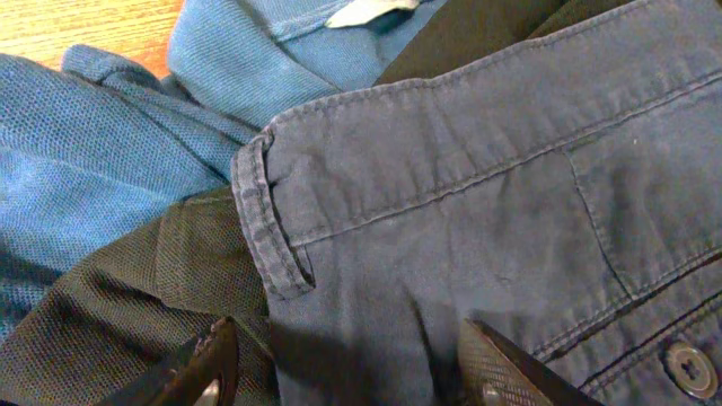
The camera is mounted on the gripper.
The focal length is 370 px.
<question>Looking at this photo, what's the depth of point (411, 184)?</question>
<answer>4.1 inches</answer>
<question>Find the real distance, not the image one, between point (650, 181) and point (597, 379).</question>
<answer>2.7 inches</answer>
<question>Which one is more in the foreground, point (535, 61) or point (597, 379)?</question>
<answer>point (597, 379)</answer>
